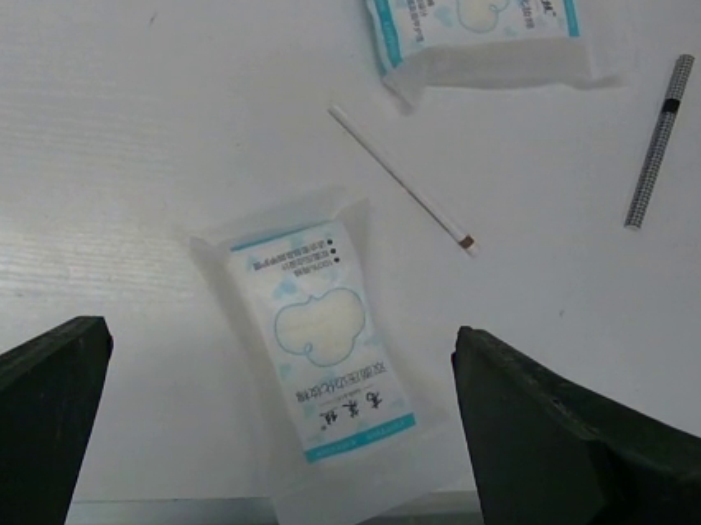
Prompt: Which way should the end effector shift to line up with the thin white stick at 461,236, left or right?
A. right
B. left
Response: A

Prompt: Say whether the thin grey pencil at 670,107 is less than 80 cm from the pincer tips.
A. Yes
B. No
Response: A

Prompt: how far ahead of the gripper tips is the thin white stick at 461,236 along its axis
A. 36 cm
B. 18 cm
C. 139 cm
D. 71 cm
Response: B

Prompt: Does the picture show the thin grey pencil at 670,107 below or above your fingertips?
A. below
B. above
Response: B

